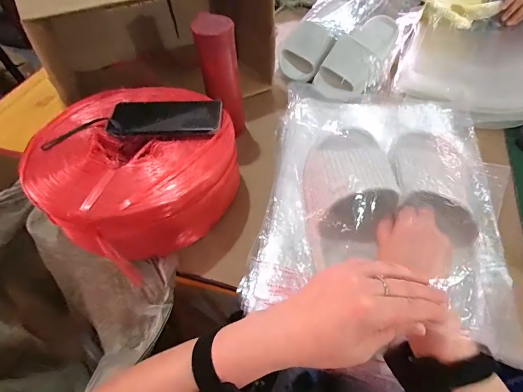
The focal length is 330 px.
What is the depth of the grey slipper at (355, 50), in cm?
80.0
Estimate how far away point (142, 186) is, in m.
0.47
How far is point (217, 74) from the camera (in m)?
0.58
